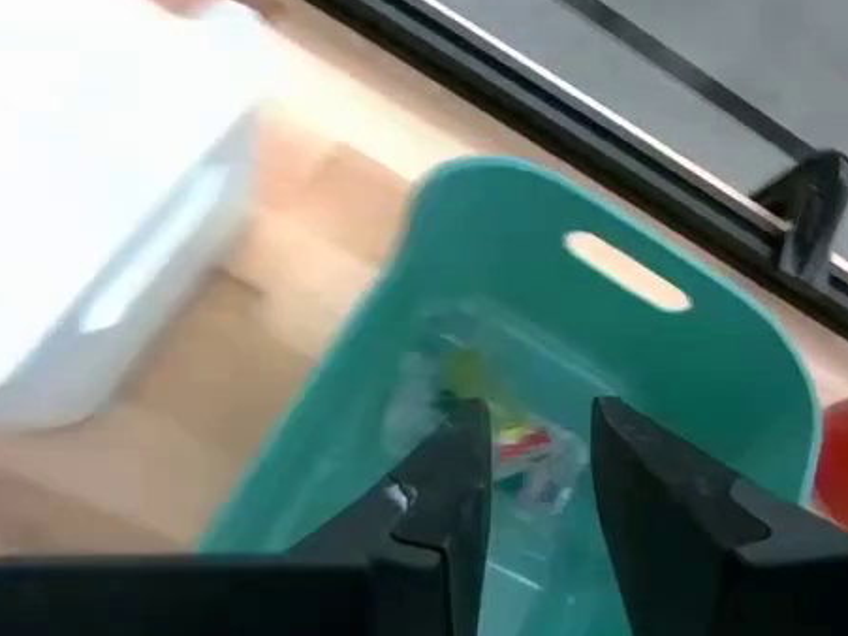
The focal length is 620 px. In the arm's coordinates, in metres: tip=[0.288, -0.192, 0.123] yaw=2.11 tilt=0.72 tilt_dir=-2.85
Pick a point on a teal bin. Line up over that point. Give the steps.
Teal bin: pixel (486, 290)
Going straight down, the gripper lands at: (452, 485)
Offset right in the picture ≈ 0.008 m
Offset up in the picture ≈ 0.072 m
Picture right, in the arm's axes = (cos(yaw), sin(yaw)) = (cos(2.11), sin(2.11)) = (-0.513, 0.858)
Picture up, in the arm's axes = (-sin(yaw), cos(yaw)) = (-0.858, -0.513)
Move = offset right · picture right + offset up · picture up = 0.008 · (-0.513, 0.858) + 0.072 · (-0.858, -0.513) = (-0.066, -0.030) m
Target = tip + move = (0.288, -0.192) + (-0.066, -0.030) = (0.222, -0.222) m
Length of the move = √((-0.066)² + (-0.030)²) = 0.072 m
Lined up already (within 0.02 m)? 0.072 ≥ 0.02, so no
